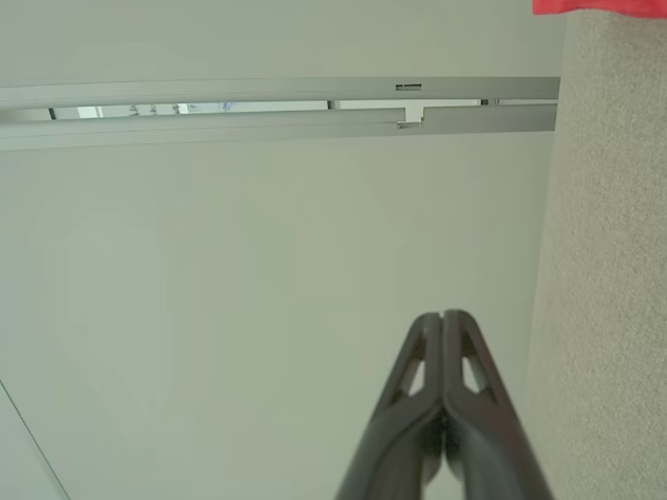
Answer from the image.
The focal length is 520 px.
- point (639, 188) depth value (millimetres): 250
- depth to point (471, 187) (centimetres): 77
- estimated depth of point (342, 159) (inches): 30
